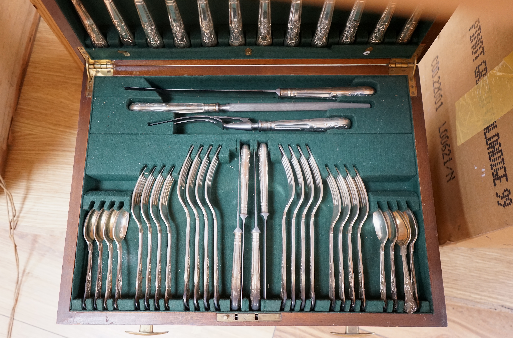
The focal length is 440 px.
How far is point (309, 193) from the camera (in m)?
0.57
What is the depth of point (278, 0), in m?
0.55
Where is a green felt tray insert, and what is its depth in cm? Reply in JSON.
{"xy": [170, 149], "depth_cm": 56.8}
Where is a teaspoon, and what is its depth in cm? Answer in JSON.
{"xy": [403, 244], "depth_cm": 54.9}
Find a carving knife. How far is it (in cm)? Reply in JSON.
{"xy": [285, 92], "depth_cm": 59.7}
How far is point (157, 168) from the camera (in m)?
0.57
